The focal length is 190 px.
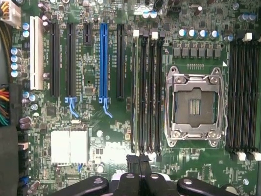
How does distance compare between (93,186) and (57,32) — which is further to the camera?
(57,32)

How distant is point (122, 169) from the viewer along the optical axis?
24.9cm

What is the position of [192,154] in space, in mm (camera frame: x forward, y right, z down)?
(251, 82, 74)

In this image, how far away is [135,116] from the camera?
0.245 meters

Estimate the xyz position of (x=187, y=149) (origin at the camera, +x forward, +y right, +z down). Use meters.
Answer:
(0.250, 0.075, 0.067)

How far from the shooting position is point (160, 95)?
0.802ft

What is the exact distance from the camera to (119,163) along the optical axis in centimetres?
24.8

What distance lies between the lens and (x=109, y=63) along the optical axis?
24.3 cm

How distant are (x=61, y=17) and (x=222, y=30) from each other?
0.203 metres

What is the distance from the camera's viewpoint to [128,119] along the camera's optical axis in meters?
0.247

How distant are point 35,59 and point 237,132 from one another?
267mm

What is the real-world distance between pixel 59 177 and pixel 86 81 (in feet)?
0.423

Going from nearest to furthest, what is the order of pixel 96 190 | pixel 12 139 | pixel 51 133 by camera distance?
pixel 96 190, pixel 12 139, pixel 51 133

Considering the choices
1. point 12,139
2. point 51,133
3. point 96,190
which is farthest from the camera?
point 51,133

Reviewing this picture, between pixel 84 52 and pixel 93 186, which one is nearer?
pixel 93 186

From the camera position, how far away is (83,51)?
24.2 centimetres

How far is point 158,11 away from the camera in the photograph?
0.243m

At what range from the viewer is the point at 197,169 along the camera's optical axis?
0.252 meters

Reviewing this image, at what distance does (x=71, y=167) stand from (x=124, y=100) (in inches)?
4.38

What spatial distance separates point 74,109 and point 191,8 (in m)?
0.195

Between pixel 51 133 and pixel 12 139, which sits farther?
pixel 51 133

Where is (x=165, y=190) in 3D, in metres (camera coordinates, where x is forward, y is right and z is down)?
(0.091, 0.017, 0.044)

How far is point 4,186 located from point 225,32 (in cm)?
31.2
